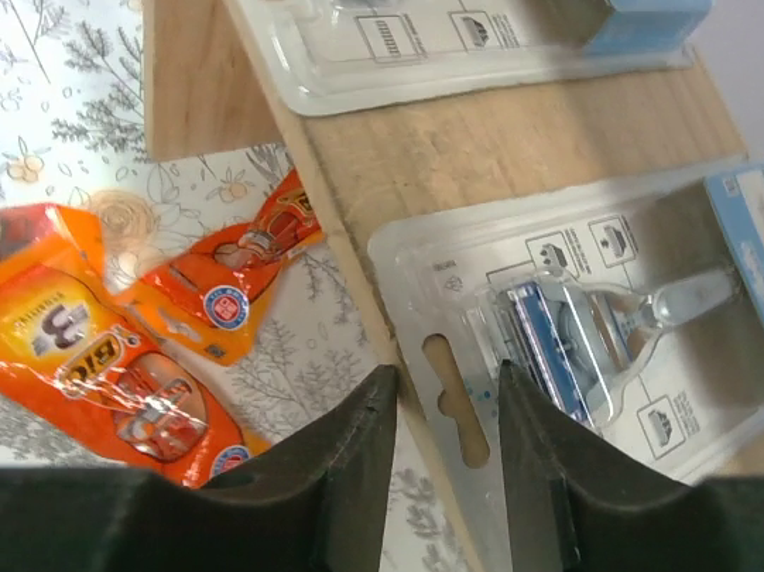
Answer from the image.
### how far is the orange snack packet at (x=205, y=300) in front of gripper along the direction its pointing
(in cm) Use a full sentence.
The approach-axis offset between the TCP and the orange snack packet at (x=205, y=300) is 11.5 cm.

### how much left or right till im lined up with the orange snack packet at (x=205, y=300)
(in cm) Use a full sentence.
The lateral offset of the orange snack packet at (x=205, y=300) from the gripper fingertips is 13.5 cm to the left.

